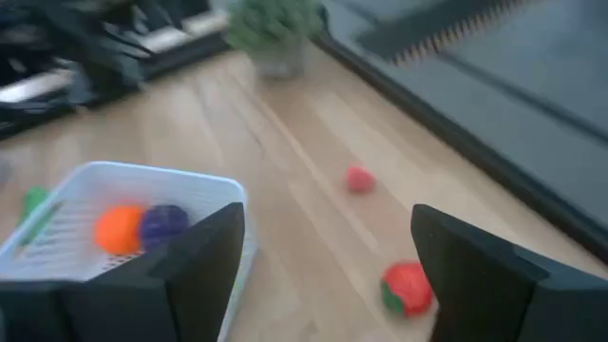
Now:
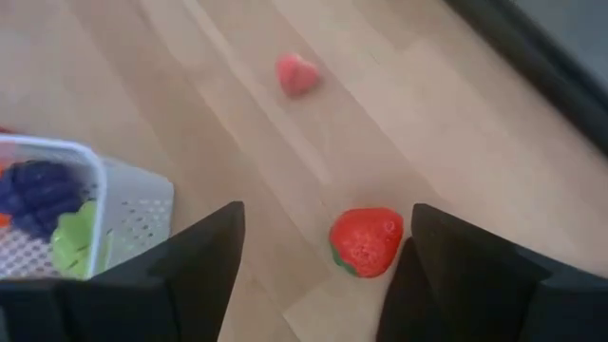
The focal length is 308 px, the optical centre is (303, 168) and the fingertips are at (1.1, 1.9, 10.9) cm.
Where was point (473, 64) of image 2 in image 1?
[475, 183]
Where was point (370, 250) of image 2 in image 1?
[414, 286]
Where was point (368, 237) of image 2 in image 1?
[412, 277]
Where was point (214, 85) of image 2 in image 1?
[300, 183]
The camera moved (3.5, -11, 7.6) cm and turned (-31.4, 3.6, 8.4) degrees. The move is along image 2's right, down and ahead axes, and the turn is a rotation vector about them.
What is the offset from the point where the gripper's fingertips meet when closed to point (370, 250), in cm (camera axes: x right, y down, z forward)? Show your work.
Match in image 1: (414, 286)
Lens distortion: small
Without the rotation = (414, 286) rotated by (31.4, -3.6, -8.4) degrees = (391, 96)
Shift in y = 96 - 250 = -154 px
Pixels from centre = 96 - 168 = -72 px
Depth = (focal length * move down - pixels from centre * move ahead) / shift = (308 * (-11) - (-72) * 7.6) / (-154) = (-3388 - (-547.2)) / (-154) = -2840.8 / (-154) = 18.4 cm
Right of the camera = (x - centre x) * depth / focal length = (370 - 303) * 18.4 / 308 = 4.0 cm
Down from the camera = (y - centre y) * depth / focal length = (250 - 168) * 18.4 / 308 = 4.9 cm
From the fingertips = (right, down, depth) - fingertips = (4.0, 4.9, 18.4) - (1.1, 1.9, 10.9) = (2.9, 3.0, 7.5) cm
Between the fingers? no
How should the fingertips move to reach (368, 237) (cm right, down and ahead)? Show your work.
Match in image 1: (412, 277)
Lens distortion: small
Without the rotation = (412, 277) rotated by (31.4, -3.6, -8.4) degrees = (390, 88)
Shift in y = 88 - 237 = -149 px
Pixels from centre = 88 - 168 = -80 px
Depth = (focal length * move down - pixels from centre * move ahead) / shift = (308 * (-11) - (-80) * 7.6) / (-149) = (-3388 - (-608)) / (-149) = -2780 / (-149) = 18.7 cm
Right of the camera = (x - centre x) * depth / focal length = (368 - 303) * 18.7 / 308 = 3.9 cm
Down from the camera = (y - centre y) * depth / focal length = (237 - 168) * 18.7 / 308 = 4.2 cm
From the fingertips = (right, down, depth) - fingertips = (3.9, 4.2, 18.7) - (1.1, 1.9, 10.9) = (2.8, 2.3, 7.8) cm
Between the fingers? no
